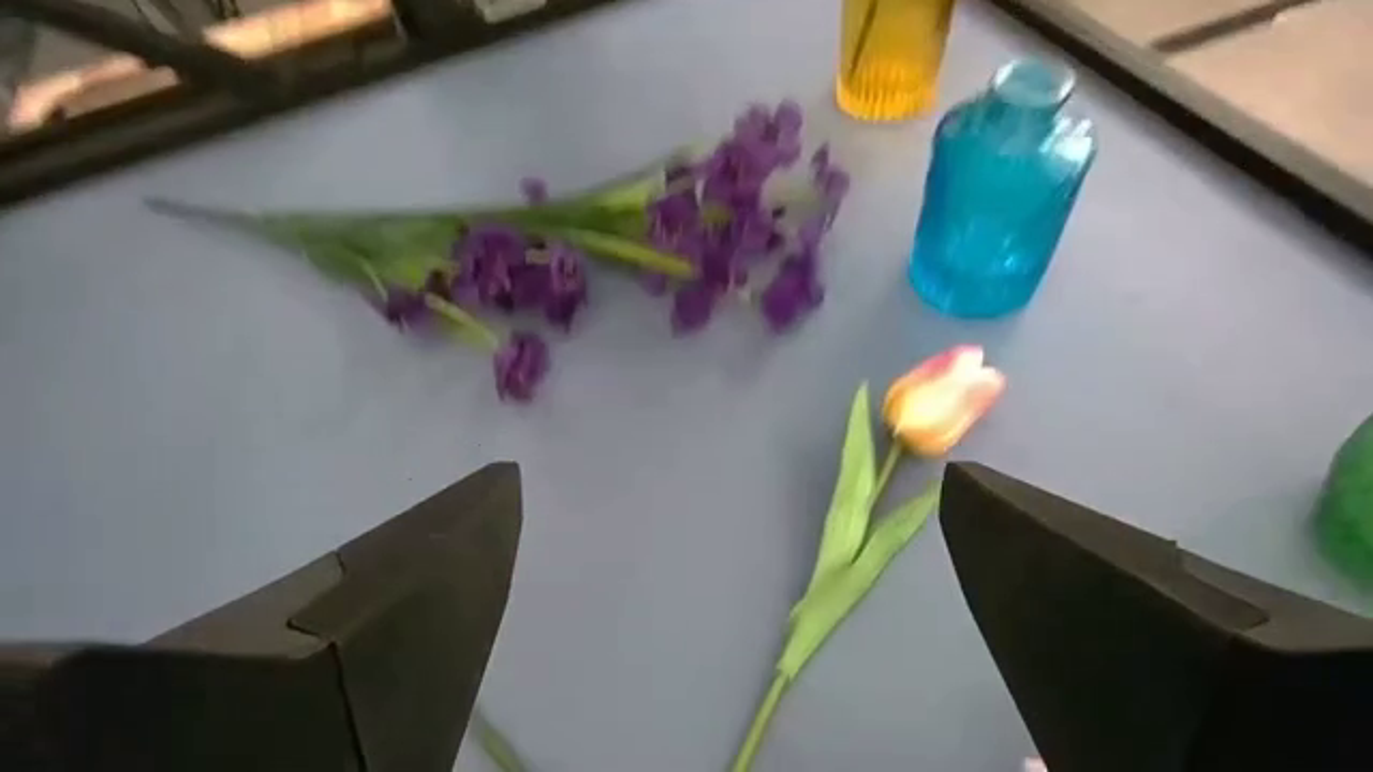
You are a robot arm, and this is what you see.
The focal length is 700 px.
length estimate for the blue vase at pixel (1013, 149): 11.2 cm
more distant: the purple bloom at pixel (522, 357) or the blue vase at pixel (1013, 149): the purple bloom
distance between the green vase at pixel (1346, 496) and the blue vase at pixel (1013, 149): 17.0 cm
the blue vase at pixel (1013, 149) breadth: 6.3 cm
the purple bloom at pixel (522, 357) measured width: 2.6 cm
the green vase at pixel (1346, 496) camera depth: 24.2 cm
